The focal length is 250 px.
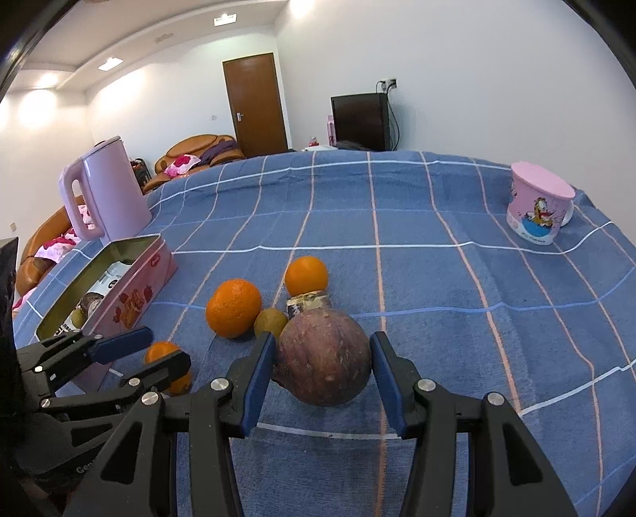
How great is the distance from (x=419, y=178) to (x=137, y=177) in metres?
4.148

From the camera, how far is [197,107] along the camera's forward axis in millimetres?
2946

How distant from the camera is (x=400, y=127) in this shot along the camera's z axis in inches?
52.96

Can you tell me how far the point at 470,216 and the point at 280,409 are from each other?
0.323 m

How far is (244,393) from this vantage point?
0.072 m

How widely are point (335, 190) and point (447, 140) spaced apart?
3.691 feet

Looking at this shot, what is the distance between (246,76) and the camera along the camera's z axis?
2.961m

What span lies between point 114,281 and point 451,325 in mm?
416

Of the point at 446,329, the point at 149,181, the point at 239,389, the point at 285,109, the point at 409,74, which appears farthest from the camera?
the point at 285,109

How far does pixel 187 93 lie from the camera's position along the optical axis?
2.723 m

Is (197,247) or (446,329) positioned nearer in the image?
(446,329)

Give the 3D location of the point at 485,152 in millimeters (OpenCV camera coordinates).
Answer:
(770, -568, 846)

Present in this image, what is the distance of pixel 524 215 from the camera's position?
225mm

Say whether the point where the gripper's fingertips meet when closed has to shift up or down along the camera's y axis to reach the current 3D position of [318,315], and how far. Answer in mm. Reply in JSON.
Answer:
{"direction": "up", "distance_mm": 18}

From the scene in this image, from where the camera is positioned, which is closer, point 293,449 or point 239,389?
point 239,389

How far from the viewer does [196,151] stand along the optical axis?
301.7 cm

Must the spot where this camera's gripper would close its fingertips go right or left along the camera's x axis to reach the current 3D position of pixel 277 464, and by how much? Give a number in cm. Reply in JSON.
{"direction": "left", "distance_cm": 2.5}

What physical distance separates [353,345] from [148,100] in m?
4.679

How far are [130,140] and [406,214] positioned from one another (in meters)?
4.613

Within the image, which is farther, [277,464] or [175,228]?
[175,228]

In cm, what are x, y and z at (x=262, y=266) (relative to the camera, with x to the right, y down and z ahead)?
(-6.0, -0.7, 24.7)

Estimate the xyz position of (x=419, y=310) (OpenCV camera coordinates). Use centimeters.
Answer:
(7.6, 2.8, 17.6)

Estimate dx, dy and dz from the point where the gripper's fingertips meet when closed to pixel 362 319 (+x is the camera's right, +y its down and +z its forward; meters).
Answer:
(0.030, -0.003, 0.050)

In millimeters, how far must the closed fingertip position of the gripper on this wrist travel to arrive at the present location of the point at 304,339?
30

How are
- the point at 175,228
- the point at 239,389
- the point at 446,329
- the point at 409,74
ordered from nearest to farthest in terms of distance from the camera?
1. the point at 239,389
2. the point at 446,329
3. the point at 175,228
4. the point at 409,74

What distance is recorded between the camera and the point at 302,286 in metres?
0.186

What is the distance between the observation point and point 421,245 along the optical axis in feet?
0.796
